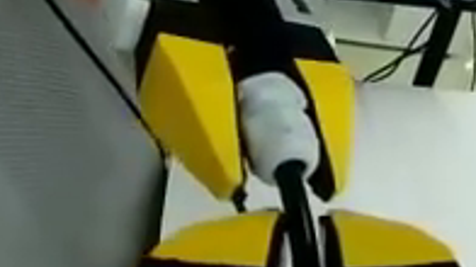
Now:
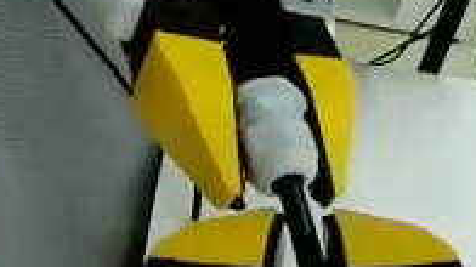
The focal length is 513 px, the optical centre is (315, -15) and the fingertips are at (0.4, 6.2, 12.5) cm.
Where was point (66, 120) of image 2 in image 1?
[74, 141]
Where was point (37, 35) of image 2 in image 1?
[46, 59]
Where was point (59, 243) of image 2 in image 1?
[64, 260]
